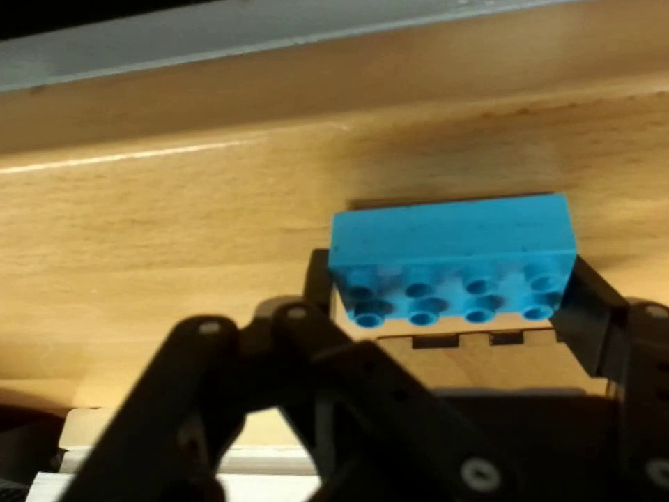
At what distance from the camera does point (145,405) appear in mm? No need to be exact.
roughly 88 millimeters

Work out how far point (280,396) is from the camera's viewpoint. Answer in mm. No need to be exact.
roughly 118 millimeters

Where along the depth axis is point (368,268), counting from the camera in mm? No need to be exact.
roughly 141 millimeters

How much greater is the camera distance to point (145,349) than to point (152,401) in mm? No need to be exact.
roughly 181 millimeters

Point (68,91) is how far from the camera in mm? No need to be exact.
roughly 182 millimeters

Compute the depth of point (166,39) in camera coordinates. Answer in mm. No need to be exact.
roughly 187 millimeters

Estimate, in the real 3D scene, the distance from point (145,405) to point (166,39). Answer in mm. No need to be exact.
roughly 145 millimeters

